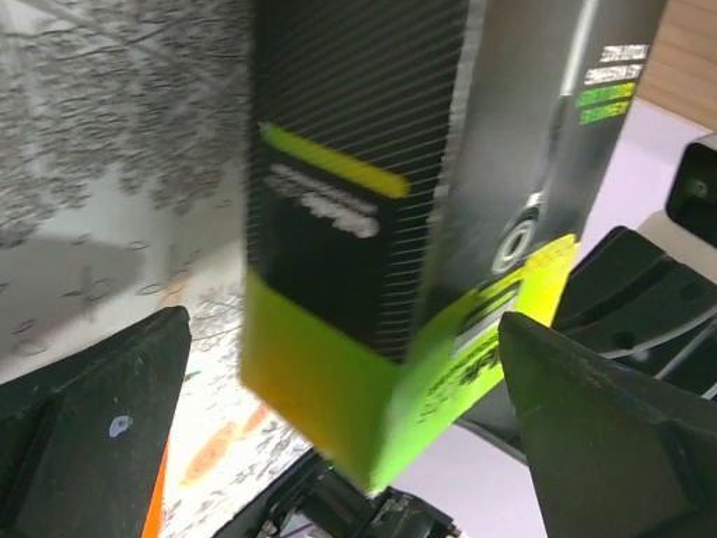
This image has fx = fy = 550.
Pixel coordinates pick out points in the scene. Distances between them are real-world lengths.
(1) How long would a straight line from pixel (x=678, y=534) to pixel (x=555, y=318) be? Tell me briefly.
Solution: I get 15.5 cm.
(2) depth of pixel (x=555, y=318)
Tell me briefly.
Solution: Depth: 22.0 cm.
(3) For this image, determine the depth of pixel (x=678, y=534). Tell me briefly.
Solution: Looks like 7.0 cm.
